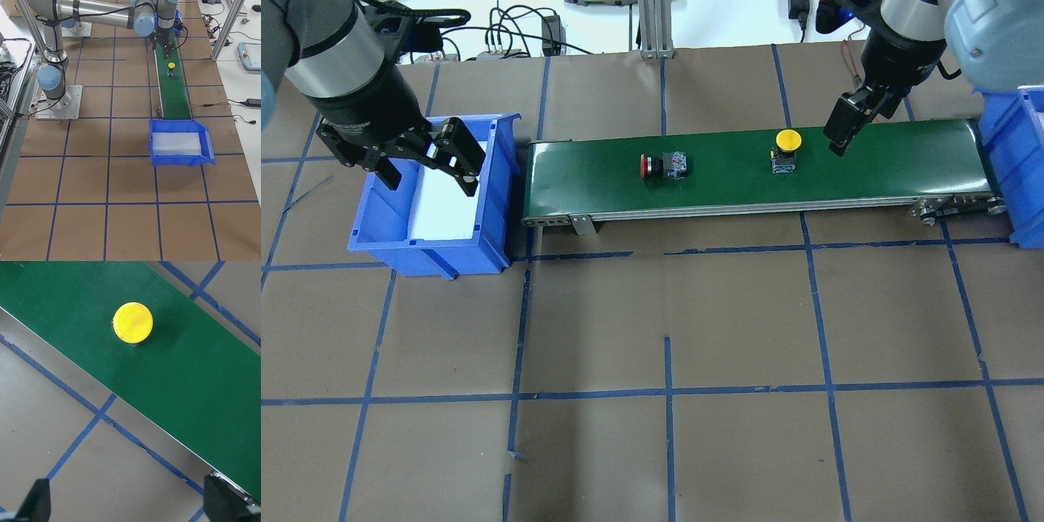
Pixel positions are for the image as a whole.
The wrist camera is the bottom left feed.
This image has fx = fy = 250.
the move, not forward, that aims the claw at the yellow button near x=132, y=322 (metres)? Roughly is fine. Digits only. Use signs: + is right and down. [0.02, -0.12]
Distance of the yellow button near x=132, y=322 from the lens (metres)? Roughly is fine. Digits only. 0.28
